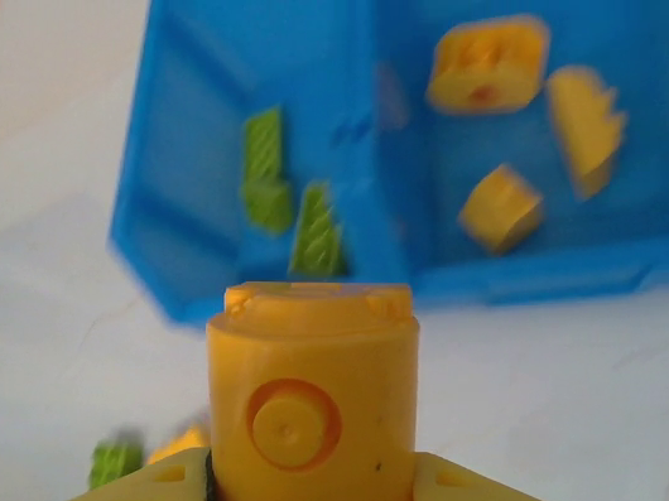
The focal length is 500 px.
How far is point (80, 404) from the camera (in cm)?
42.6
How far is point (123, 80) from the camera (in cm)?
53.1
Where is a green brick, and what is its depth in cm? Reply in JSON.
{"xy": [269, 198], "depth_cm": 34.8}
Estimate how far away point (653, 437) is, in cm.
23.3
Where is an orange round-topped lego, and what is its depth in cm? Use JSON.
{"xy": [313, 360], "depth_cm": 6.7}
